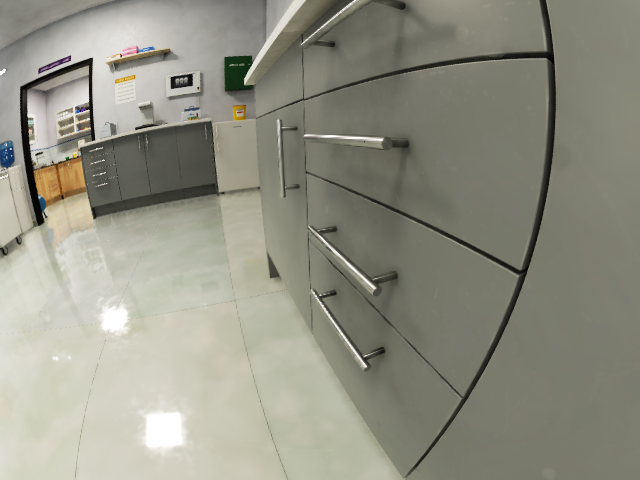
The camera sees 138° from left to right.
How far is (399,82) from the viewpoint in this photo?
0.222 m

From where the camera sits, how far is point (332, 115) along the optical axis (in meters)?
0.369

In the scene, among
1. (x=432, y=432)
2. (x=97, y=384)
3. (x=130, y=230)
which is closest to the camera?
(x=432, y=432)

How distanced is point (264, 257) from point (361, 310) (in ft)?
3.742

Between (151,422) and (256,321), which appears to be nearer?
(151,422)

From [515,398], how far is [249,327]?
92.0cm

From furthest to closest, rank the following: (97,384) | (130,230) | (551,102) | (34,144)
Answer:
1. (34,144)
2. (130,230)
3. (97,384)
4. (551,102)

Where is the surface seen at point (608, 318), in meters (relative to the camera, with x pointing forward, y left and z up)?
(0.082, -0.165, -0.045)

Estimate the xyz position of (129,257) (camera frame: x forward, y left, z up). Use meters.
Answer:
(1.475, 1.284, -0.118)

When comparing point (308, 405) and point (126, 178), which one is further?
point (126, 178)

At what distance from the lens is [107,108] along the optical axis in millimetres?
2398

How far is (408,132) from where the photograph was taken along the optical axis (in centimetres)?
23.0

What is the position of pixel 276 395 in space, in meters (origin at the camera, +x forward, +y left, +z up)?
(0.665, 0.124, -0.444)

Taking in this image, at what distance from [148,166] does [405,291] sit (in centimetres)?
311.3

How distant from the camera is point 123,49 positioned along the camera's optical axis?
2.082 m

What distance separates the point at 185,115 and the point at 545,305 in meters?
3.336

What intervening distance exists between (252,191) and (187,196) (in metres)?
0.792

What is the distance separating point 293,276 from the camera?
78.0 cm

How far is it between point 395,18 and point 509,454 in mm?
430

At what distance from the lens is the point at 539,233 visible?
129 millimetres

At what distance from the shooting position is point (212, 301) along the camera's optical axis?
3.553 feet

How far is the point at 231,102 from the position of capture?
10.074 ft

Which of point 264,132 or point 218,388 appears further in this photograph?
point 264,132
